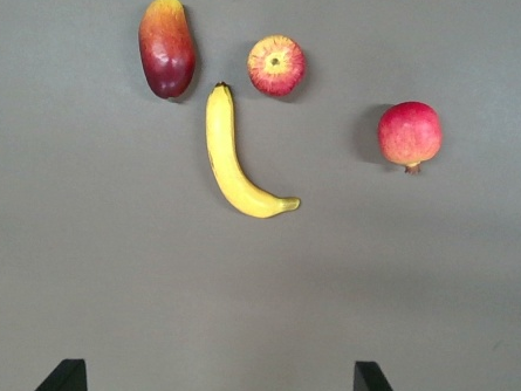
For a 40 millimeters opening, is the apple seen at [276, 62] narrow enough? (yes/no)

No

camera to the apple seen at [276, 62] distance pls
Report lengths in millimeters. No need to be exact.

Approximately 532 millimeters

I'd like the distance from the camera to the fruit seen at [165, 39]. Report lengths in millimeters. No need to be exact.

Approximately 543 millimeters

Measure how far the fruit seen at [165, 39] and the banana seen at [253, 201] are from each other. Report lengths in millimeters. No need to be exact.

Approximately 227 millimeters

